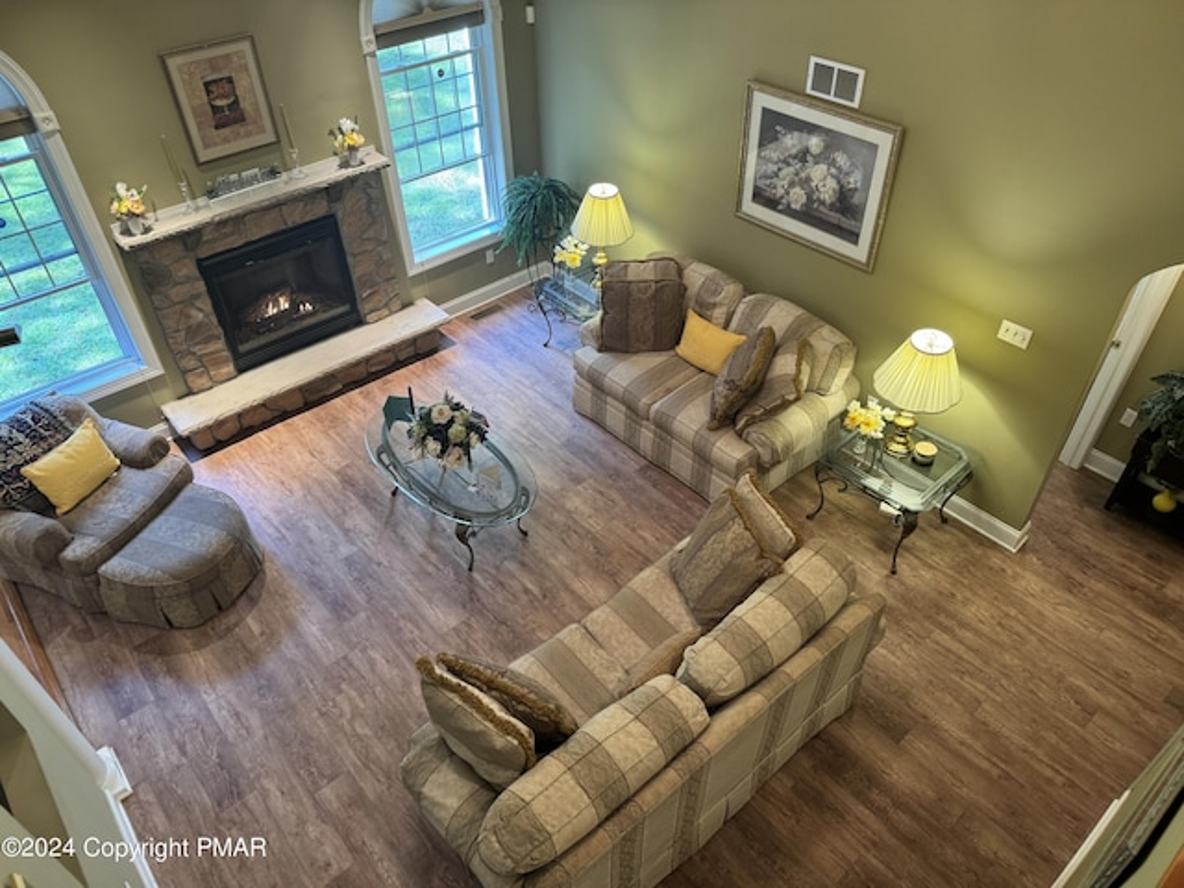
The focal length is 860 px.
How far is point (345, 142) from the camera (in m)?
5.879
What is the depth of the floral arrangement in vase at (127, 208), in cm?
517.6
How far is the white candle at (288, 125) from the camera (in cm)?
568.4
